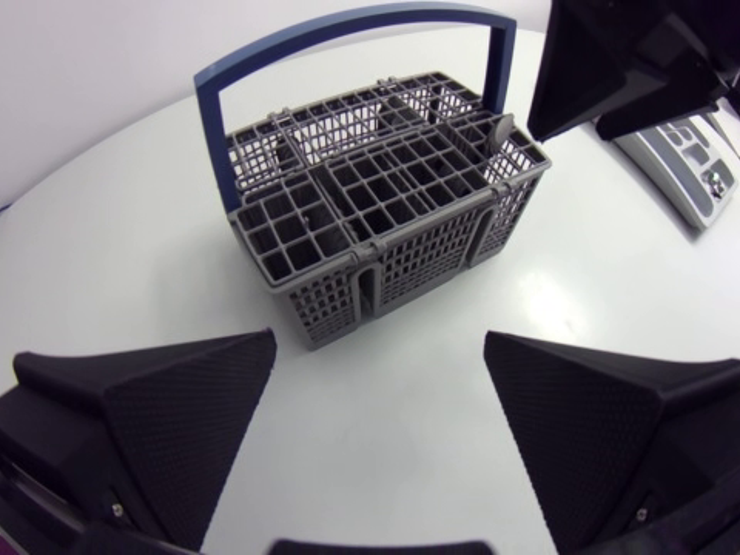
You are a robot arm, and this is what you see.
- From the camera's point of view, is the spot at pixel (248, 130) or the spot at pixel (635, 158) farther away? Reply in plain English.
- The spot at pixel (635, 158) is the more distant one.
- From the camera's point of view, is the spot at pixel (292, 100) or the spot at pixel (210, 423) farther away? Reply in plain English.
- The spot at pixel (292, 100) is the more distant one.
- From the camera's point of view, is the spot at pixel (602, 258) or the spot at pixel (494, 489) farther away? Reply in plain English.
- The spot at pixel (602, 258) is the more distant one.
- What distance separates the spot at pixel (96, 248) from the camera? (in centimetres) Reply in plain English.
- 33.3 centimetres or so.
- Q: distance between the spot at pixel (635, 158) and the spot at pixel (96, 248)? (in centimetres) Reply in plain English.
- 75.6 centimetres or so.
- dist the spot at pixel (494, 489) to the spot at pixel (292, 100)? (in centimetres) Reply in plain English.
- Somewhere around 52.5 centimetres.
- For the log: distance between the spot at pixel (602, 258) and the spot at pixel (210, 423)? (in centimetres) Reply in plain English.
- I'd say 38.8 centimetres.
